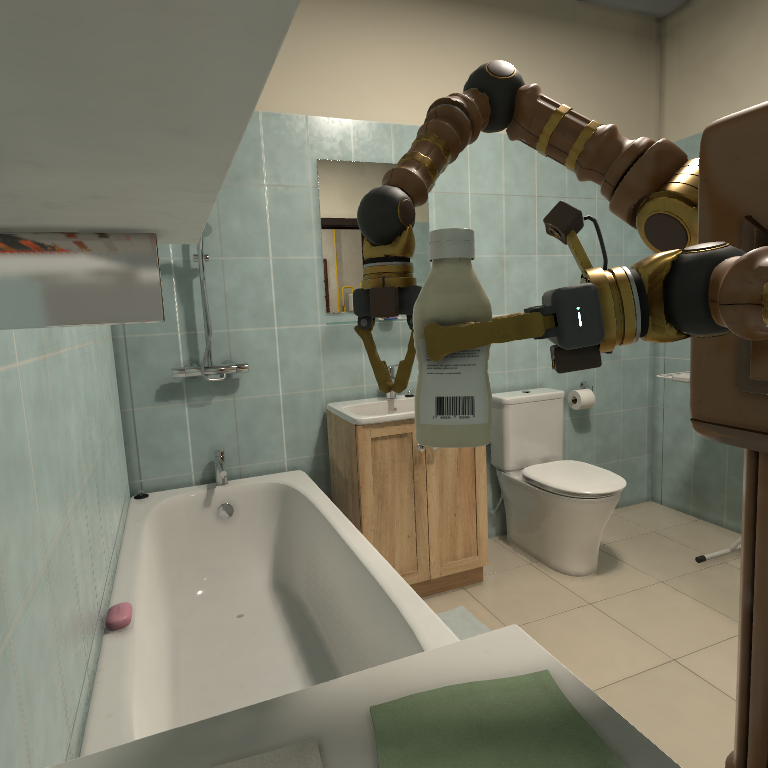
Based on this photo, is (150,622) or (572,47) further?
(572,47)

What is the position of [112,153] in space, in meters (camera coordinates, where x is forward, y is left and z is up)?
(0.253, 0.127, 0.108)

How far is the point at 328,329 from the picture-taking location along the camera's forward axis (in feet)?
8.07

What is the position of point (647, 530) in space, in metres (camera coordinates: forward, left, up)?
(2.930, -1.433, -0.797)

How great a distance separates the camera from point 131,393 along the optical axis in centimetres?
218.0

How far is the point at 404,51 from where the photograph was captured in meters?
2.45

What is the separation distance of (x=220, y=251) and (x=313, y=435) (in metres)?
0.90

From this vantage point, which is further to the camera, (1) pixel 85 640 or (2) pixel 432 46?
(2) pixel 432 46

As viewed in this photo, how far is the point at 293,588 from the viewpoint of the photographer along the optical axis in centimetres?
217.6

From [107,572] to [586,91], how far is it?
3.07 meters

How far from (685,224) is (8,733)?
97.7 cm

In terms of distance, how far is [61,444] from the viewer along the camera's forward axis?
3.303 feet

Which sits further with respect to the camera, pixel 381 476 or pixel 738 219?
pixel 381 476

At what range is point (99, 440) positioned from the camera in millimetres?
1506

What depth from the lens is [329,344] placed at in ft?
8.10

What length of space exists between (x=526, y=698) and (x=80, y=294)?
576 mm

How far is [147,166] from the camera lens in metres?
0.28

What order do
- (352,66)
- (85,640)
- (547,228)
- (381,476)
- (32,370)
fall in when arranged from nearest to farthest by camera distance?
1. (547,228)
2. (32,370)
3. (85,640)
4. (381,476)
5. (352,66)

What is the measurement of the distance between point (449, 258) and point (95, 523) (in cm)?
121.7

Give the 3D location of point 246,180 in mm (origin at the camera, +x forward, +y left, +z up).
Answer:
(2257, 576, 853)

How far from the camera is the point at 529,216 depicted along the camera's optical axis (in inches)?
110.10

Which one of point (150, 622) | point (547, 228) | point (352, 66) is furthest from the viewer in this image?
point (352, 66)

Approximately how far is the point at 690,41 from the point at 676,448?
220.2cm
